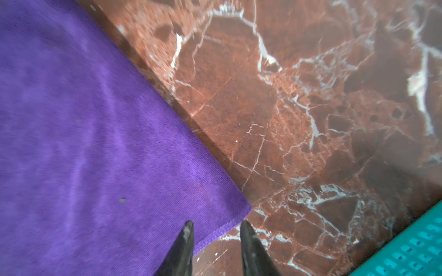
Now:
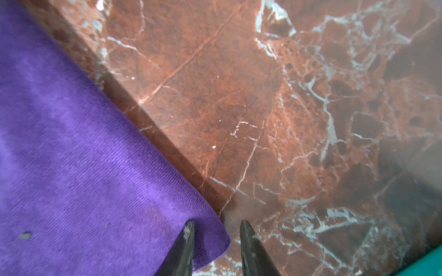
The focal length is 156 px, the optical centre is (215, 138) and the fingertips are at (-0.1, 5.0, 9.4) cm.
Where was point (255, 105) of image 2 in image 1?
[261, 113]
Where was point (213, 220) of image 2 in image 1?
[239, 190]
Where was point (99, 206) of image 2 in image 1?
[167, 180]
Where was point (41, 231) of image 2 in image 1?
[131, 198]
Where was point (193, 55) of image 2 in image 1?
[222, 86]
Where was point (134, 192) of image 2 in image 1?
[188, 171]
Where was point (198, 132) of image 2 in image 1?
[226, 131]
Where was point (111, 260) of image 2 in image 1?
[171, 220]
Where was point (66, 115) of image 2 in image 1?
[156, 123]
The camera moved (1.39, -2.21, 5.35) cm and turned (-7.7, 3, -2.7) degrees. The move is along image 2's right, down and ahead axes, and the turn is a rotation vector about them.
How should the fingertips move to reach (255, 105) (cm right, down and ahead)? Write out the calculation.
Same point in image 1: (261, 113)
Lens distortion: small, but non-square pixels can throw off triangulation
Depth ≈ 9.5 cm
Right of the camera = (x - centre x) * depth / focal length = (255 - 215) * 9.5 / 156 = 2.4 cm
Down from the camera = (y - centre y) * depth / focal length = (105 - 138) * 9.5 / 156 = -2.0 cm
Offset = (right, down, depth) - fingertips = (2.4, -2.0, 9.5) - (-0.1, 5.0, 9.4) = (2.5, -7.0, 0.1) cm
Between the fingers? no
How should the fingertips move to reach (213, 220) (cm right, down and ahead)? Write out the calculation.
Same point in image 1: (239, 190)
Lens distortion: small
Corrected for the turn = (239, 190) rotated by (7.7, -3, 2.7) degrees = (228, 168)
Parallax in y = 168 - 220 = -52 px
Pixels from centre = 168 - 138 = 30 px
Depth = (focal length * move down - pixels from centre * move ahead) / parallax = (156 * (-2.21) - 30 * 5.35) / (-52) = (-344.76 - 160.5) / (-52) = -505.26 / (-52) = 9.7 cm
Right of the camera ≈ -0.1 cm
Down from the camera ≈ 4.8 cm
Offset = (right, down, depth) - fingertips = (-0.1, 4.8, 9.7) - (-0.1, 5.0, 9.4) = (0.0, -0.2, 0.3) cm
Between the fingers? yes
